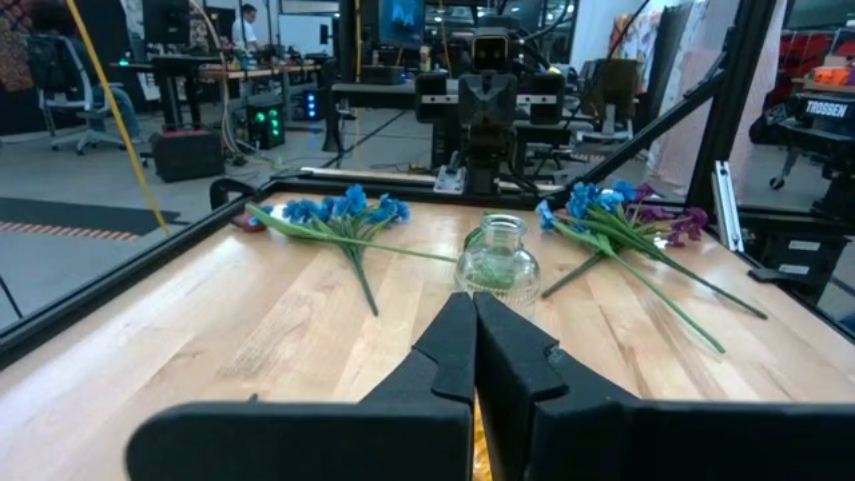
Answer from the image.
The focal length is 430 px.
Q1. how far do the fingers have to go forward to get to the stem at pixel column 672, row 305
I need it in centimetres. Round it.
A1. About 30 cm

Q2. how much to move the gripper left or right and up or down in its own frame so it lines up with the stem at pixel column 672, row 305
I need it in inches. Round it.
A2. 9 in to the right and 6 in down

